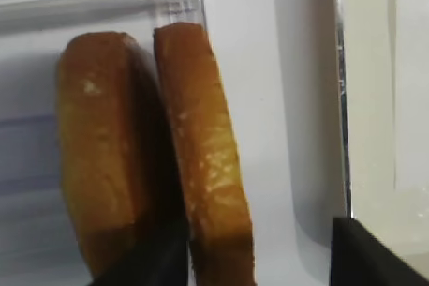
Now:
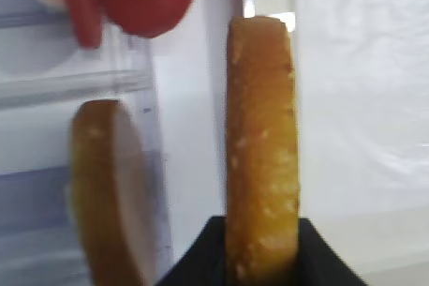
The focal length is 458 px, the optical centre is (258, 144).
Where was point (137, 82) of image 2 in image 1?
[178, 1]
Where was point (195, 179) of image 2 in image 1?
[250, 131]
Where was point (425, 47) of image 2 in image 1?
out of view
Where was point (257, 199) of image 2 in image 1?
moved
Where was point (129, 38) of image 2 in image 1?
out of view
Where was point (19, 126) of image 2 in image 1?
[29, 58]
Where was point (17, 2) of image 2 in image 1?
out of view
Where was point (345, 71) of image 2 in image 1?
out of view
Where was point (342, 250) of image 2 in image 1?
[427, 220]
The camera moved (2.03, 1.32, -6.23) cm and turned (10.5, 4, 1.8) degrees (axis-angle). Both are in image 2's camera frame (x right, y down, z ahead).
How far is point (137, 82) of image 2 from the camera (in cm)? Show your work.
Same point in image 1: (178, 1)
Lens distortion: small
With the camera's turn undone = (178, 1) rotated by (-10.5, -4, -1.8) degrees = (145, 91)
Disparity in y = 91 - 82 = 9 px, too small to triangulate
Depth ≈ 26.9 cm
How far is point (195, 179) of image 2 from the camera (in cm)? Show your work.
Same point in image 1: (250, 131)
Lens distortion: small
With the camera's turn undone = (250, 131) rotated by (-10.5, -4, -1.8) degrees = (218, 216)
Disparity in y = 216 - 179 = 37 px
Pixels from centre = 216 - 144 = 72 px
Depth = (focal length * move down - pixels from centre * move ahead) / disparity = (458 * 1.32 - 72 * (-6.23)) / 37 = (604.56 - (-448.56)) / 37 = 1053.12 / 37 = 28.5 cm
